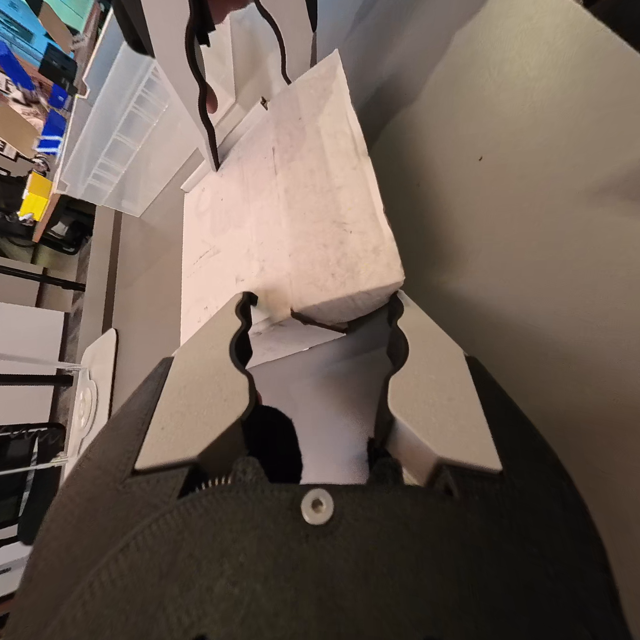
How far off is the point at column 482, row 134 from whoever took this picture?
13.9 cm.
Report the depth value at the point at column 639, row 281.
9.6 cm.
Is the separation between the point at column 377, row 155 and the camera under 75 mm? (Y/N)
N.
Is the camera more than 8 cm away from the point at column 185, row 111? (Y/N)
Y.
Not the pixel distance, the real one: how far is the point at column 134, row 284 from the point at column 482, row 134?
45.7 cm.
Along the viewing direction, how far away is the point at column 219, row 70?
29.7 cm.
